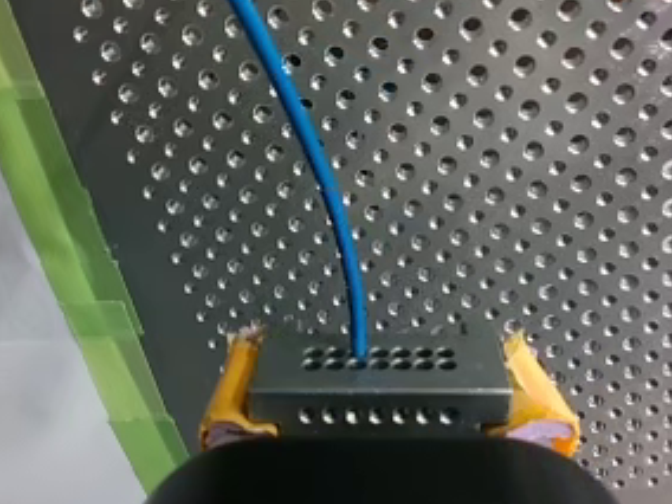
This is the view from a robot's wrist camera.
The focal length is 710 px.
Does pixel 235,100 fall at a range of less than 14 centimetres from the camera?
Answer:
No
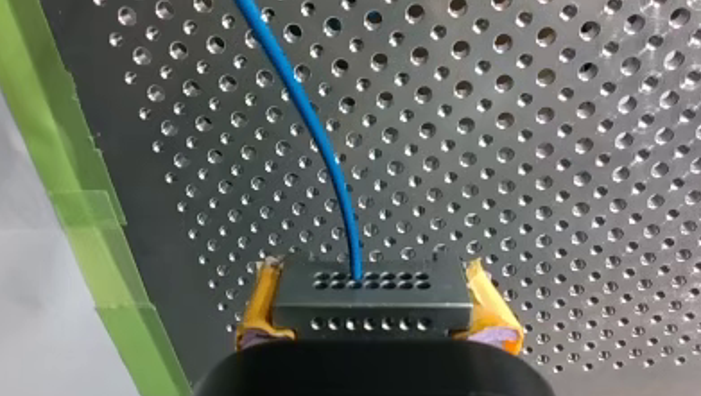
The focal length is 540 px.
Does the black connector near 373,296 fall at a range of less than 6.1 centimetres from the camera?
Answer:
No
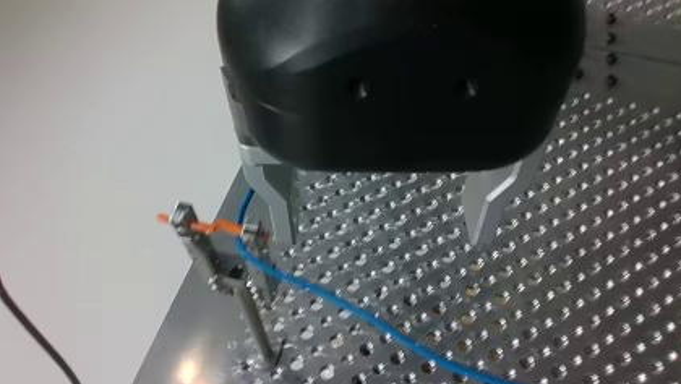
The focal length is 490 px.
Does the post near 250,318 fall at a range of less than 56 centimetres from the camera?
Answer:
Yes
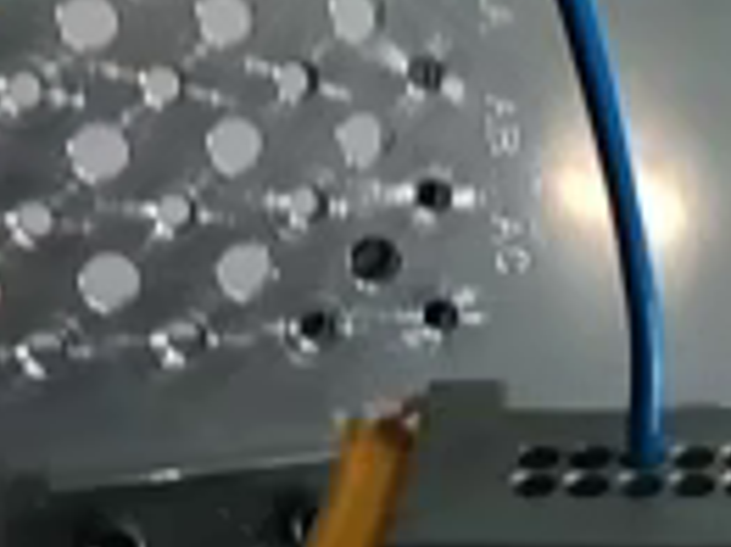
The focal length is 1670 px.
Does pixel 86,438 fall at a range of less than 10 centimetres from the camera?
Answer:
No
